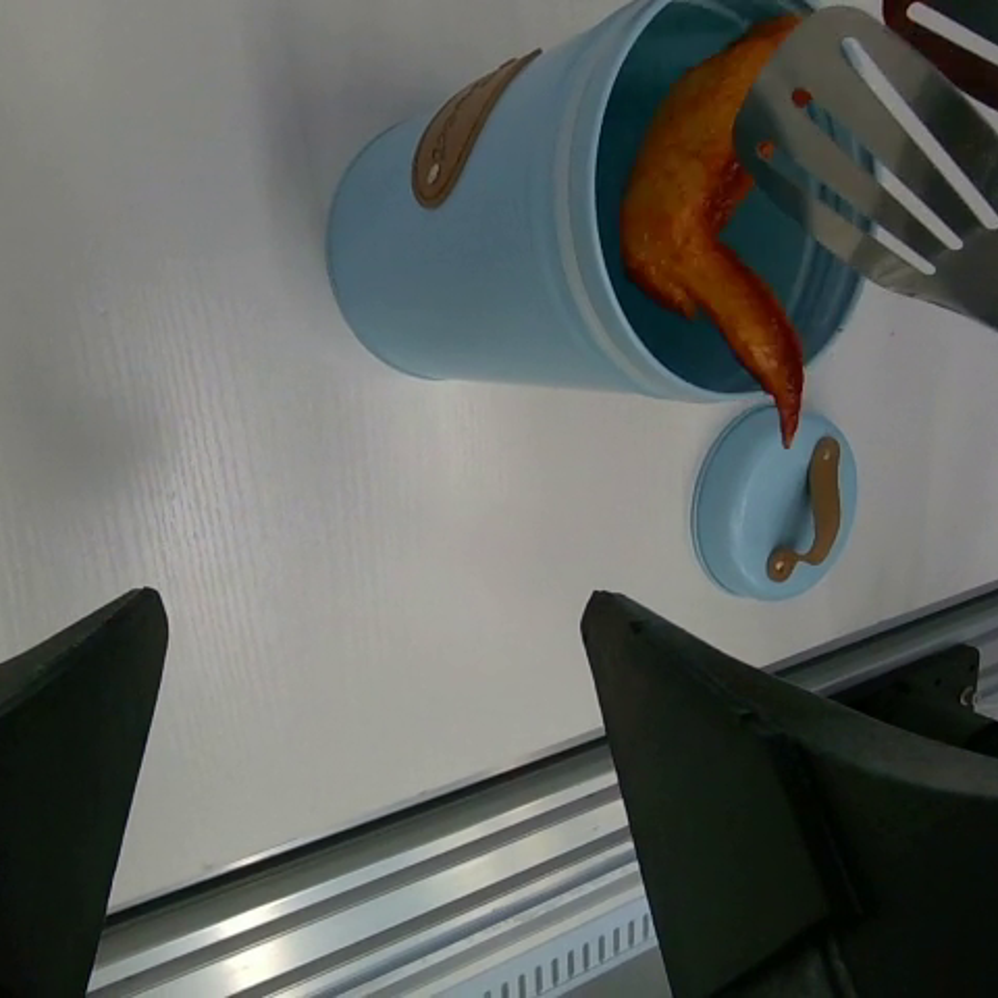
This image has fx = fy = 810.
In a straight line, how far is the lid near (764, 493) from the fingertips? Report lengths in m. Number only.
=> 0.338
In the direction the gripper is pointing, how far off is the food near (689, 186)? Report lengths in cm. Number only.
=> 12.0
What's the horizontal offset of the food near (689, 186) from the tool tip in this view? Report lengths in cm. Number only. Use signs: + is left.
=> -8.0
